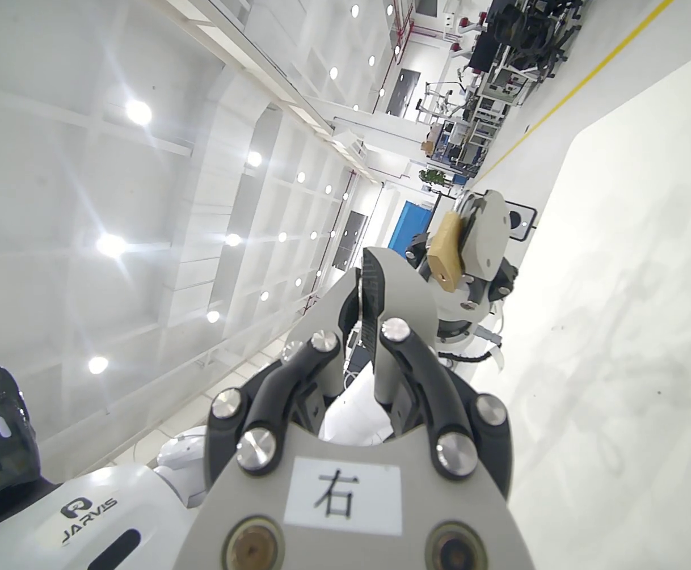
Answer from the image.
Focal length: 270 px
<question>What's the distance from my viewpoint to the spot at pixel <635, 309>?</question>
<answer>9.7 inches.</answer>
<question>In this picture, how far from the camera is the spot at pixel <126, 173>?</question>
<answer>93.1 inches.</answer>
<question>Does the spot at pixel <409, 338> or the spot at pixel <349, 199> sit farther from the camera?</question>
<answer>The spot at pixel <349, 199>.</answer>
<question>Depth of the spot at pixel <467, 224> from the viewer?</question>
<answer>6.3 inches.</answer>
